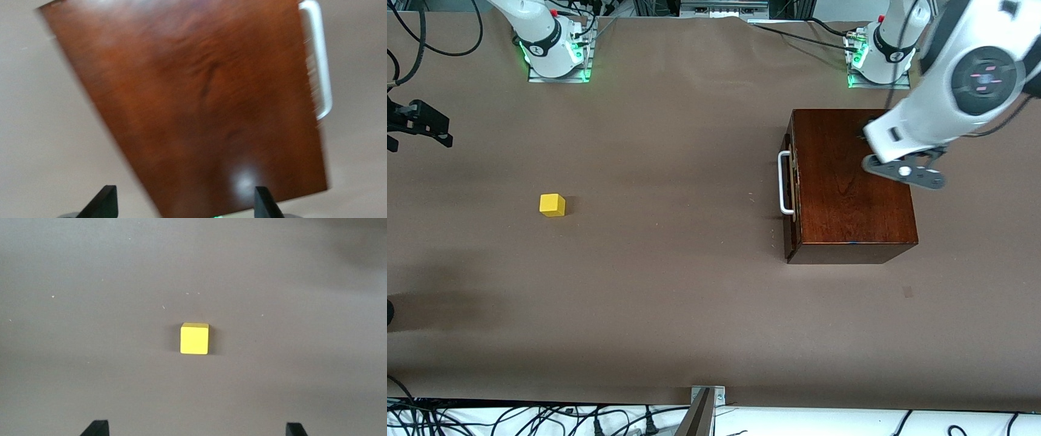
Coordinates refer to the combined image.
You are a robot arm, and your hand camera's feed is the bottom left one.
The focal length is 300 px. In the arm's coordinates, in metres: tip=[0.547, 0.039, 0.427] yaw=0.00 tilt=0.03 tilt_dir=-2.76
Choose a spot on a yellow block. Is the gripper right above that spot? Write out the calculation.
Yellow block: pixel (194, 338)
Spot straight below the gripper: (219, 322)
Error right in the image: about -0.044 m
Error up in the image: about -0.021 m
Image right, in the arm's axes = (cos(yaw), sin(yaw)) = (cos(0.00), sin(0.00)) = (1.000, 0.000)
Image up, in the arm's axes = (-sin(yaw), cos(yaw)) = (0.000, 1.000)
Move = error right * image right + error up * image up = -0.044 * (1.000, 0.000) + (-0.021) * (0.000, 1.000) = (-0.044, -0.021) m
New position = tip + move = (0.547, 0.039) + (-0.044, -0.021) = (0.503, 0.018) m
Length of the move = sqrt((-0.044)^2 + (-0.021)^2) = 0.049 m
Lined up (within 0.02 m)? 0.049 >= 0.02, so no
